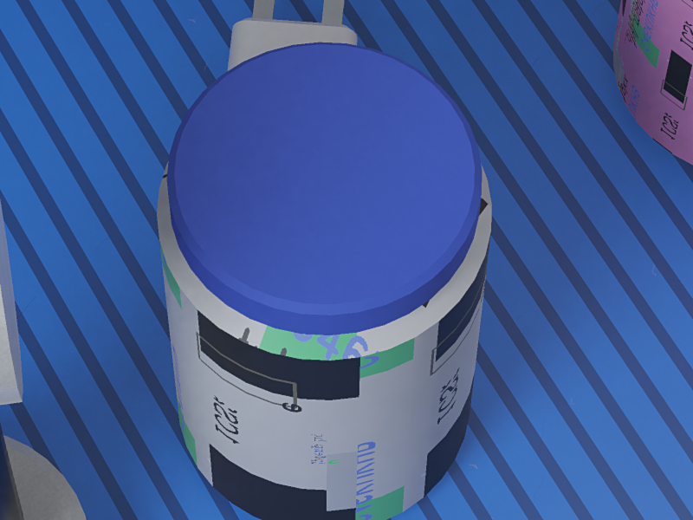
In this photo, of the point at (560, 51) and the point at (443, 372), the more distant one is the point at (560, 51).
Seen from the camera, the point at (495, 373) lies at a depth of 32 in.
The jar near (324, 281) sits 26 in from the camera.
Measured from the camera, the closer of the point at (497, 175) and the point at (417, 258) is the point at (417, 258).
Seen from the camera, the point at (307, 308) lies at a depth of 26 in.
